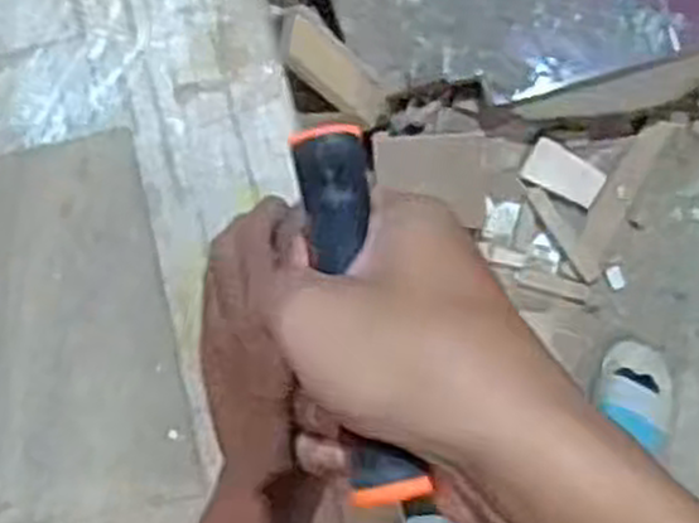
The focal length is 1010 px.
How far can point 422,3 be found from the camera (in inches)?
45.22

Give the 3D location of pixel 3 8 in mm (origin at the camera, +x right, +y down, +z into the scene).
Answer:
(-184, -136, 588)

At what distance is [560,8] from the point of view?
1.126 metres

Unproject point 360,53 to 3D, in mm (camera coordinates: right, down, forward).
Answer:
(15, -230, 1151)

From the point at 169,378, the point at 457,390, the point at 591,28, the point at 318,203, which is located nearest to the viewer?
the point at 457,390

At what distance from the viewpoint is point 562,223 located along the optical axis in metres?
1.223

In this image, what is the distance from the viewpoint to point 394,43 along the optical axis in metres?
1.152

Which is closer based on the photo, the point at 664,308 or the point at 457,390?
the point at 457,390

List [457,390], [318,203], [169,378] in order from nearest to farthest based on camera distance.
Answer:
[457,390] → [318,203] → [169,378]

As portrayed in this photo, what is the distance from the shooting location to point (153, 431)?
568 millimetres

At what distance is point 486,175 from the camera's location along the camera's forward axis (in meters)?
1.224

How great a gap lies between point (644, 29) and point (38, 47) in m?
0.753

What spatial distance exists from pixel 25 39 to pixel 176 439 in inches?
9.10

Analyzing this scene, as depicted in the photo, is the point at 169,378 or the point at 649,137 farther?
the point at 649,137

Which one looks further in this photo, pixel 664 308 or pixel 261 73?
pixel 664 308

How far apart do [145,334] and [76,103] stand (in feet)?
0.430

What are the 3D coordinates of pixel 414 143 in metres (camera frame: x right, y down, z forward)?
(0.079, -0.140, 1.211)

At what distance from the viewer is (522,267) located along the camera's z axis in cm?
123.1

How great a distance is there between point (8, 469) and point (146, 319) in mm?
108

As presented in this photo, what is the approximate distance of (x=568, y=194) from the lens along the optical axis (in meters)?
1.219

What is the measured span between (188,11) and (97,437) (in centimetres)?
23.8

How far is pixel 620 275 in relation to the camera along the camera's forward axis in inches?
47.92

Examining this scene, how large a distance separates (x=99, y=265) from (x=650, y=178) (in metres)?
0.813
